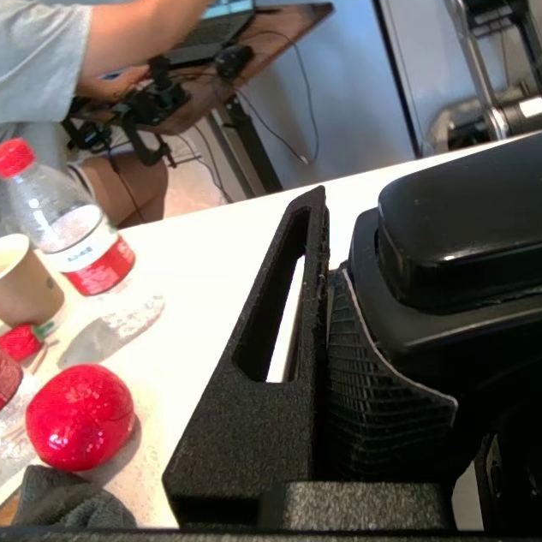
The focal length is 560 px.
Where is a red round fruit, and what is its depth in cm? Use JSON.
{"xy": [81, 416], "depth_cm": 41.5}
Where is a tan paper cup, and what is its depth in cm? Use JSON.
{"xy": [5, 279], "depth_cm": 54.5}
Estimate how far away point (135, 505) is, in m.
0.415
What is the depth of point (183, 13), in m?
0.832
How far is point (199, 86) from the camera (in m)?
1.162
